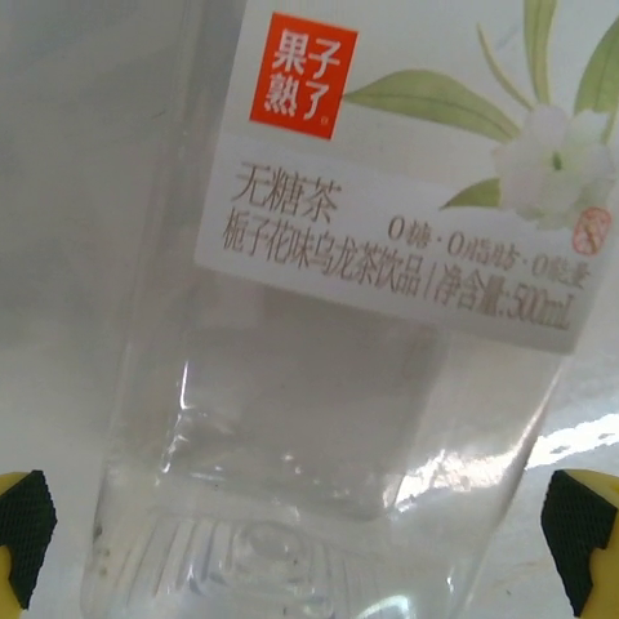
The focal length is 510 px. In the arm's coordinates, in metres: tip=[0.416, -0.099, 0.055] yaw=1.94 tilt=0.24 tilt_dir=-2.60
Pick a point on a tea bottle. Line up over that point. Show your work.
Tea bottle: pixel (310, 414)
Going straight down, the gripper lands at: (299, 417)
Error right in the picture ≈ 0.003 m
Error up in the picture ≈ 0.001 m
Picture right, in the arm's axes = (cos(yaw), sin(yaw)) = (cos(1.94), sin(1.94)) = (-0.361, 0.933)
Picture up, in the arm's axes = (-sin(yaw), cos(yaw)) = (-0.933, -0.361)
Move = error right × picture right + error up × picture up = 0.003 × (-0.361, 0.933) + 0.001 × (-0.933, -0.361) = (-0.002, 0.002) m
Goal = tip + move = (0.416, -0.099) + (-0.002, 0.002) = (0.414, -0.097) m
Distance to move = √((-0.002)² + 0.002²) = 0.003 m
Lined up to begin with (within 0.02 m)? 0.003 < 0.02, so yes
